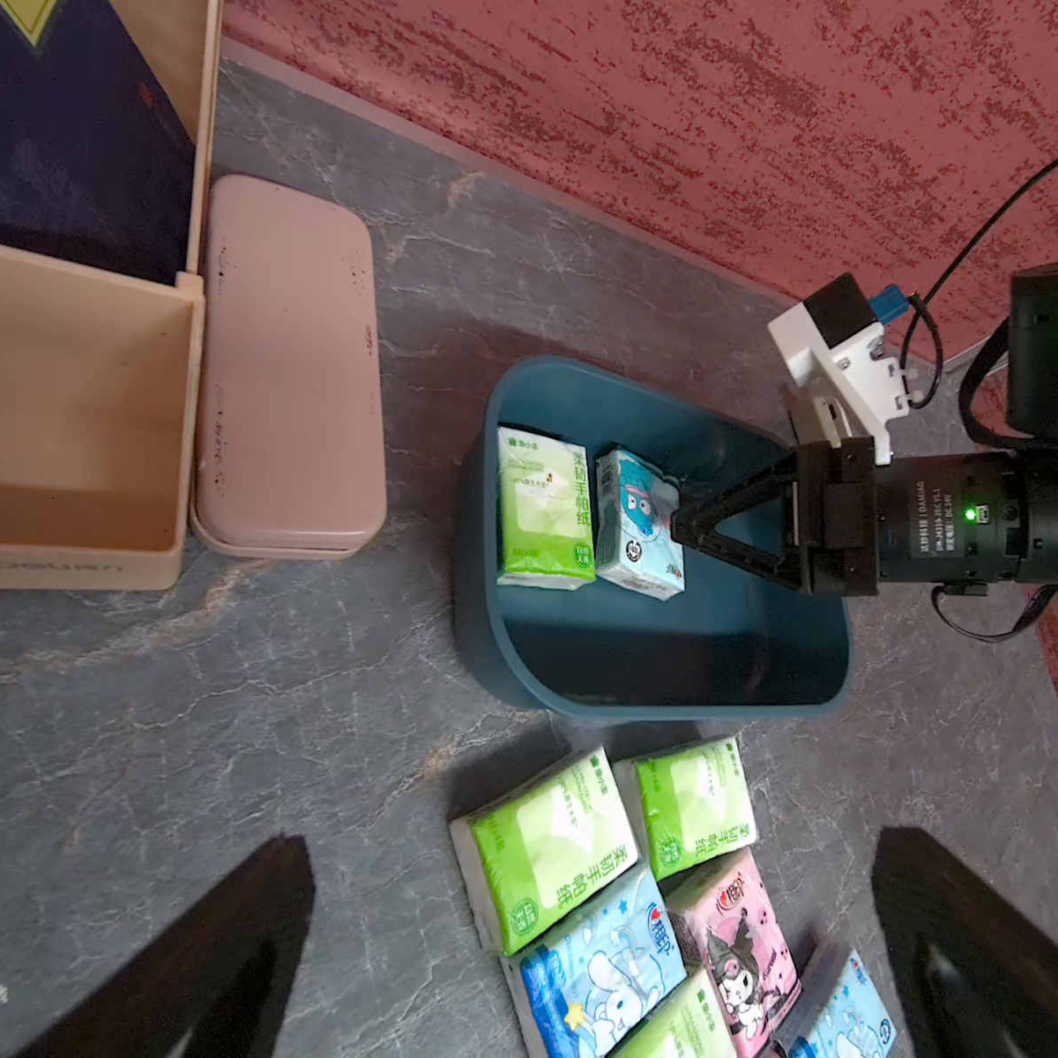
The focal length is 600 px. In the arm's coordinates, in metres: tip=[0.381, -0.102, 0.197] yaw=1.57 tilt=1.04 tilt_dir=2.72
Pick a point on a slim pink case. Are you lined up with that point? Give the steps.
Slim pink case: pixel (293, 406)
Going straight down, the gripper lands at: (329, 839)
Offset right in the picture ≈ -0.048 m
Offset up in the picture ≈ 0.153 m
Picture right, in the arm's axes = (cos(yaw), sin(yaw)) = (cos(1.57), sin(1.57)) = (0.001, 1.000)
Picture up, in the arm's axes = (-sin(yaw), cos(yaw)) = (-1.000, 0.001)
Move = offset right × picture right + offset up × picture up = -0.048 × (0.001, 1.000) + 0.153 × (-1.000, 0.001) = (-0.153, -0.048) m
Goal = tip + move = (0.381, -0.102) + (-0.153, -0.048) = (0.228, -0.150) m
Length of the move = √((-0.153)² + (-0.048)²) = 0.160 m
Lined up (within 0.02 m)? 0.160 ≥ 0.02, so no
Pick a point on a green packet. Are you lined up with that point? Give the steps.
Green packet: pixel (545, 846)
Going straight down, the gripper lands at: (329, 839)
Offset right in the picture ≈ 0.082 m
Offset up in the picture ≈ -0.004 m
Picture right, in the arm's axes = (cos(yaw), sin(yaw)) = (cos(1.57), sin(1.57)) = (0.001, 1.000)
Picture up, in the arm's axes = (-sin(yaw), cos(yaw)) = (-1.000, 0.001)
Move = offset right × picture right + offset up × picture up = 0.082 × (0.001, 1.000) + (-0.004) × (-1.000, 0.001) = (0.004, 0.082) m
Goal = tip + move = (0.381, -0.102) + (0.004, 0.082) = (0.385, -0.020) m
Length of the move = √(0.004² + 0.082²) = 0.082 m
Lined up (within 0.02 m)? 0.082 ≥ 0.02, so no
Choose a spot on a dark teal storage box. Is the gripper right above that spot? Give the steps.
Dark teal storage box: pixel (598, 651)
Going straight down, the gripper lands at: (329, 839)
Offset right in the picture ≈ 0.125 m
Offset up in the picture ≈ 0.085 m
Picture right, in the arm's axes = (cos(yaw), sin(yaw)) = (cos(1.57), sin(1.57)) = (0.001, 1.000)
Picture up, in the arm's axes = (-sin(yaw), cos(yaw)) = (-1.000, 0.001)
Move = offset right × picture right + offset up × picture up = 0.125 × (0.001, 1.000) + 0.085 × (-1.000, 0.001) = (-0.085, 0.125) m
Goal = tip + move = (0.381, -0.102) + (-0.085, 0.125) = (0.296, 0.023) m
Length of the move = √((-0.085)² + 0.125²) = 0.151 m
Lined up (within 0.02 m)? 0.151 ≥ 0.02, so no
